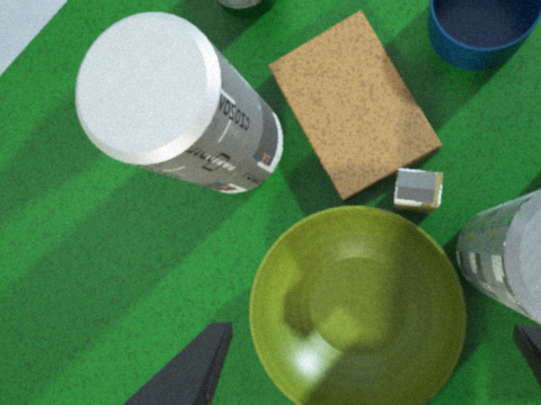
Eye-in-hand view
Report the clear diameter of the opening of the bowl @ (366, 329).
11 centimetres
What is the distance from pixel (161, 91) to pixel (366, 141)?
13 centimetres
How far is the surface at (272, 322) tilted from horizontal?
51°
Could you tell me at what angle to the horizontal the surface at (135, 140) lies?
0°
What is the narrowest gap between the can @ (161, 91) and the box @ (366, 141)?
1 centimetre
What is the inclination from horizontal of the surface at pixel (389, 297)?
0°
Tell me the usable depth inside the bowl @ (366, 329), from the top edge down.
3 centimetres
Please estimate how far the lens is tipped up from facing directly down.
15°
